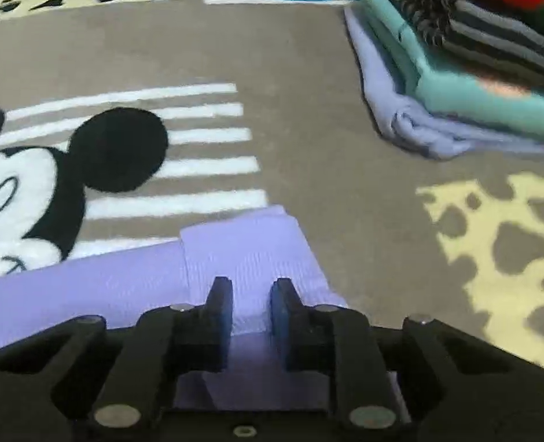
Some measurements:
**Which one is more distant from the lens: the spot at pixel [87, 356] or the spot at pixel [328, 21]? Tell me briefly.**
Farther: the spot at pixel [328, 21]

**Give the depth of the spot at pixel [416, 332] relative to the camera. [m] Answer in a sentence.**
The spot at pixel [416, 332] sits about 0.092 m away.

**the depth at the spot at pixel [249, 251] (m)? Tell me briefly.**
0.172 m from the camera.

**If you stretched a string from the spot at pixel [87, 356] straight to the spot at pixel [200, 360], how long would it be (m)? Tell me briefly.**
~0.030 m

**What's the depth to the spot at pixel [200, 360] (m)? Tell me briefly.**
Maybe 0.100 m.

